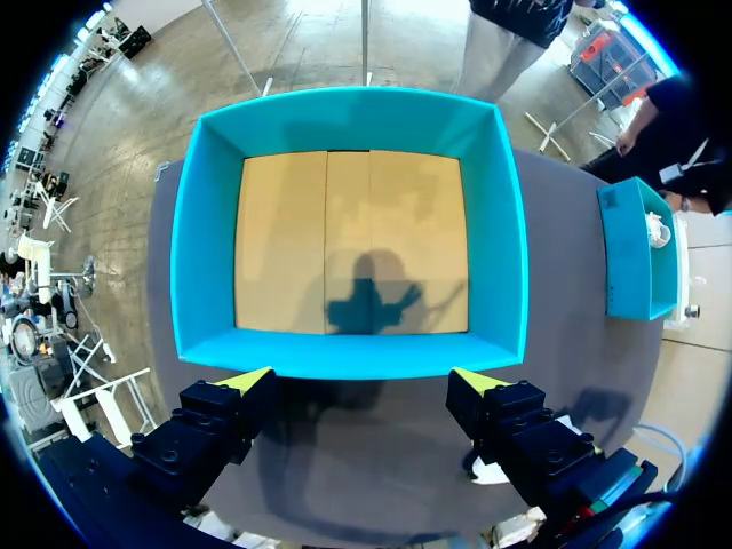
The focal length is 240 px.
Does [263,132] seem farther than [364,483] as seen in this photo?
No

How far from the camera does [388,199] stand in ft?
1.114

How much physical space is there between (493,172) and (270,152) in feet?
1.075

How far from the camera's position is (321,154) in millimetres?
337

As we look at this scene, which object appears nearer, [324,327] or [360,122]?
[360,122]

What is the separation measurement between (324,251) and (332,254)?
0.013 m

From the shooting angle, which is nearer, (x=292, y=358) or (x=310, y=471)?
(x=292, y=358)

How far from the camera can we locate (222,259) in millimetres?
306

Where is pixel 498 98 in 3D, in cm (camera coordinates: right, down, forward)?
(92.4, -124.8, 112.1)

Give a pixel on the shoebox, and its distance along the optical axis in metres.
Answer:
(206, 230), 0.262 metres

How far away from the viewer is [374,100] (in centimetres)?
22.1

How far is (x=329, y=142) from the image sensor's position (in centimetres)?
31.4

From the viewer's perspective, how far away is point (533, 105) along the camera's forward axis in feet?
3.693

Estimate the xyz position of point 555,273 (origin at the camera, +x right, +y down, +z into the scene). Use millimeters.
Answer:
(355, -11, 346)

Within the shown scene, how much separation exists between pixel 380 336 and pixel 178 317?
259 millimetres

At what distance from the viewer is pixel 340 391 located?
0.341 m

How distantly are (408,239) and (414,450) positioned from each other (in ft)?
1.172

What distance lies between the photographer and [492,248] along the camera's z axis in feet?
0.873
